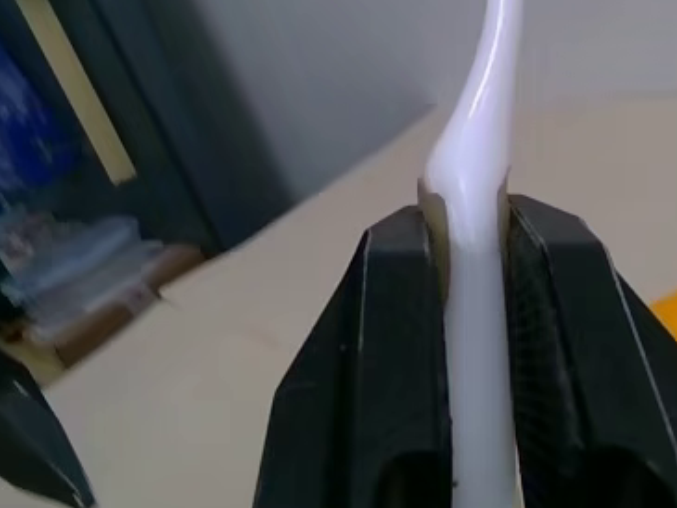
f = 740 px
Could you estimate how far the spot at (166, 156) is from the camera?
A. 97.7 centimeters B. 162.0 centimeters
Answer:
A.
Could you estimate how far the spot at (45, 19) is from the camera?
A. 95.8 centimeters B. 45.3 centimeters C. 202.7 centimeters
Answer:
A.
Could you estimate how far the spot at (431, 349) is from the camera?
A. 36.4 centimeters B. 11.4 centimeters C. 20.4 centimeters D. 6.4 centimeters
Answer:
D.
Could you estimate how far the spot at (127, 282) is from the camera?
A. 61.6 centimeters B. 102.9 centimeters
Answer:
B.
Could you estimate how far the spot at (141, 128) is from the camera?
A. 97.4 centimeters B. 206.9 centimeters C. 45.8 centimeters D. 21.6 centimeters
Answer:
A.
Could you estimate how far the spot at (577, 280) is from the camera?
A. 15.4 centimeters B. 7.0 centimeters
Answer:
B.
